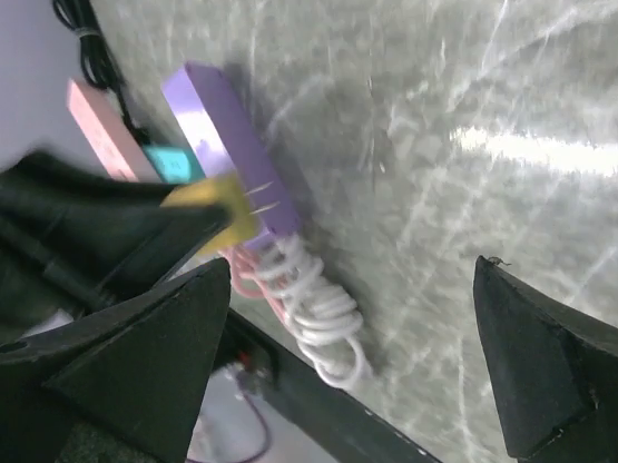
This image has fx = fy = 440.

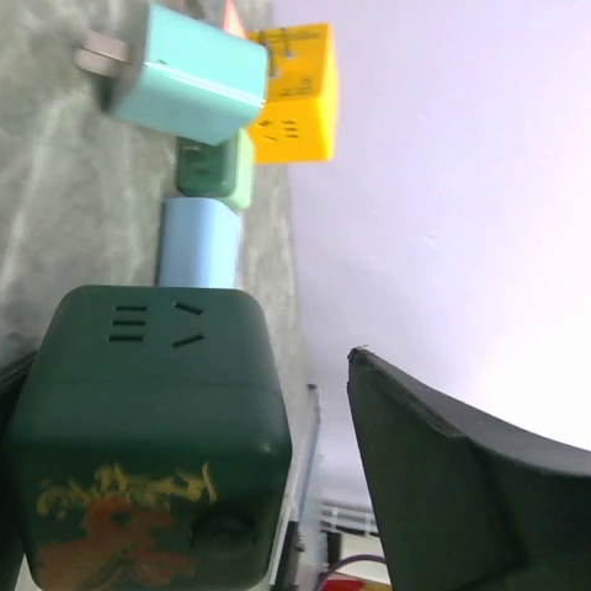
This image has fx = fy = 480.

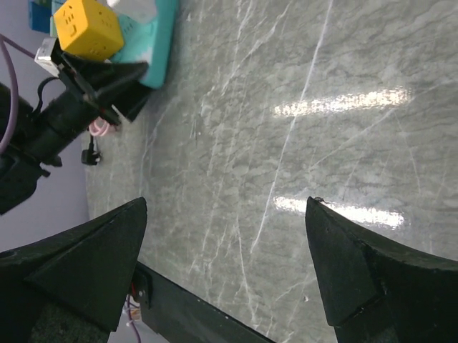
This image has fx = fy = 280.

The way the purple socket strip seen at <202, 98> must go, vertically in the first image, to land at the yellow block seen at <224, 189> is down.
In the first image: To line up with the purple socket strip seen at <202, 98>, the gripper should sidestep left.
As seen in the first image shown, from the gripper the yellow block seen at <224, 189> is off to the left.
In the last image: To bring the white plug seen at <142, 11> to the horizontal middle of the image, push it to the right.
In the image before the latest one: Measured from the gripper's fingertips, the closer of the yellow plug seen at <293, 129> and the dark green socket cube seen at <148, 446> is the dark green socket cube.
